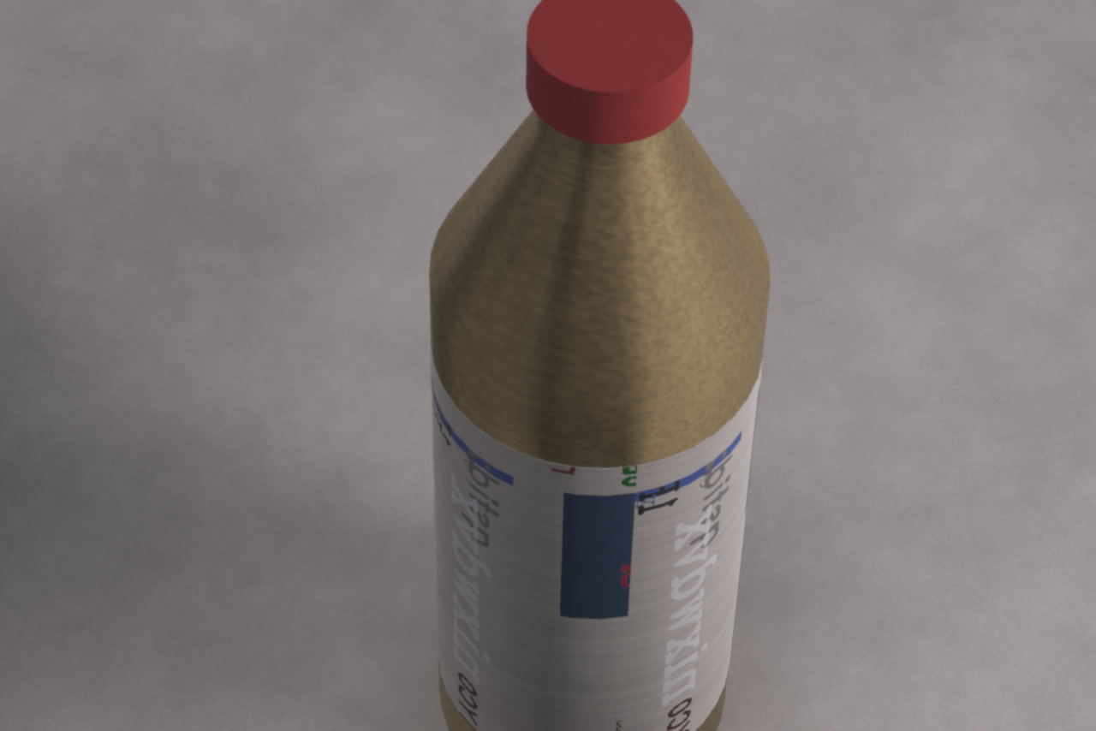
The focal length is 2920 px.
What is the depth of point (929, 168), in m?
0.79
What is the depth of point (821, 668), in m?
0.69
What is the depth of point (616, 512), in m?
0.58
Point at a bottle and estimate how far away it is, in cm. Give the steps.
Position in the image: (594, 395)
Edges: (431, 365), (761, 365)
Apparent size = 761 - 431 = 330 px
Physical size ~ 6.5 cm
Depth = focal length * physical size / apparent size = 2920 * 6.5 / 330 = 57.5 cm
